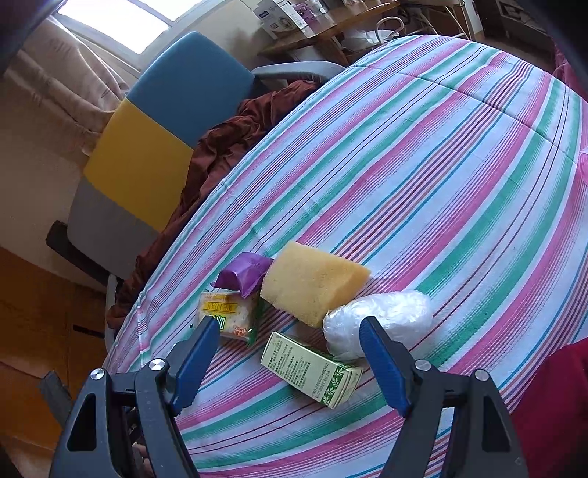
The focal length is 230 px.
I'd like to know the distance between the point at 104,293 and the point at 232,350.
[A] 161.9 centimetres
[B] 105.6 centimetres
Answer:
[A] 161.9 centimetres
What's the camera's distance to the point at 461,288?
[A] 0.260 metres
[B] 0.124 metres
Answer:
[B] 0.124 metres
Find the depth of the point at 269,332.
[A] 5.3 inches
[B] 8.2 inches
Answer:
[B] 8.2 inches
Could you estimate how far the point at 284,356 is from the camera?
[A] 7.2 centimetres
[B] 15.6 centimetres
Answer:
[B] 15.6 centimetres
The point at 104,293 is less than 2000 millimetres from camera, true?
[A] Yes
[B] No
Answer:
[A] Yes
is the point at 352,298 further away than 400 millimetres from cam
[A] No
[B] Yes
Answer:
[A] No
